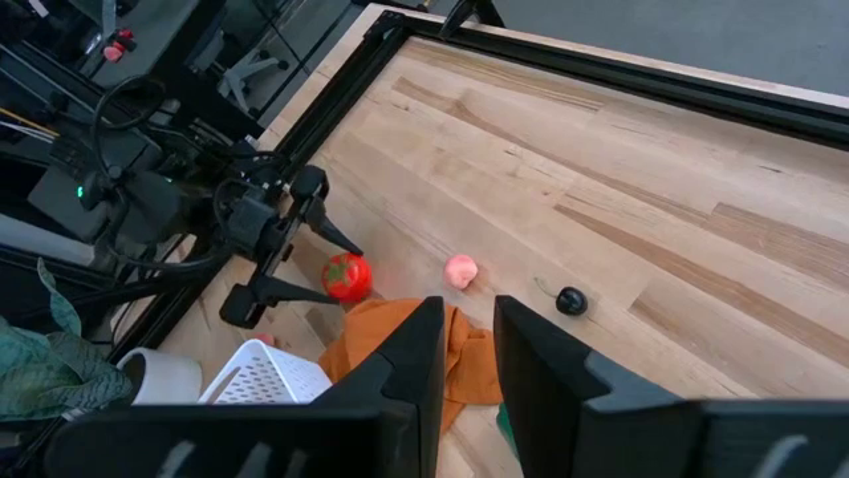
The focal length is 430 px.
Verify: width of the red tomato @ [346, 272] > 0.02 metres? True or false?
true
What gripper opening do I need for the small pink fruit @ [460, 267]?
about 0.031 metres
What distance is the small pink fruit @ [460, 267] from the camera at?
about 0.418 metres
